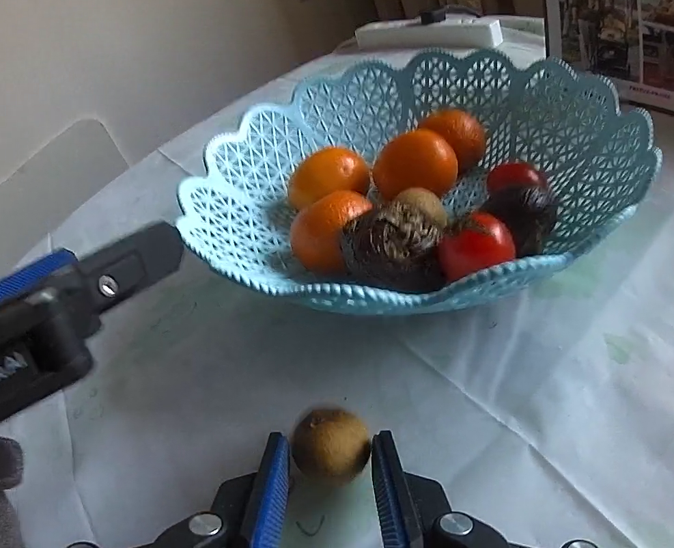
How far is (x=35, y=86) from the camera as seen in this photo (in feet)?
1.695

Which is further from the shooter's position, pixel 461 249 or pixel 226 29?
pixel 226 29

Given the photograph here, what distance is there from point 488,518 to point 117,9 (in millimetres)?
808

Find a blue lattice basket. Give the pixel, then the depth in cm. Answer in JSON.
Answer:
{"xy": [593, 113], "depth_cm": 17.2}

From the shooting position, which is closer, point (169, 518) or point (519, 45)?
point (169, 518)

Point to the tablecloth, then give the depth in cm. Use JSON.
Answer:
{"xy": [641, 379], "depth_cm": 11.7}

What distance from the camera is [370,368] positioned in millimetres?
155

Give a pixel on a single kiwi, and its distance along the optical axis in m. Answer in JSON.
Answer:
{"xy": [330, 454], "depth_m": 0.106}

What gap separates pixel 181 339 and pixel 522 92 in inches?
9.22

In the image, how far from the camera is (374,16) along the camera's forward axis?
2.630ft

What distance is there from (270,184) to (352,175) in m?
0.052

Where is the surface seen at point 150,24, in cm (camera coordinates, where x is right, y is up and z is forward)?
(-31.7, 45.2, 59.1)

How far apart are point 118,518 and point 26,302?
11.4cm

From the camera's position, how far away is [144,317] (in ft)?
0.727

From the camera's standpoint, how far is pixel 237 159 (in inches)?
8.91

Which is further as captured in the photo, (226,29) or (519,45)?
(226,29)

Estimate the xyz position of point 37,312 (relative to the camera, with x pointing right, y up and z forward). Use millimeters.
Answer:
(-62, -6, 71)

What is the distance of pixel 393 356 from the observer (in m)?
0.157

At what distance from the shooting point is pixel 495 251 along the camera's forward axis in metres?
0.127

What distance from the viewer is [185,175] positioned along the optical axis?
13.78 inches
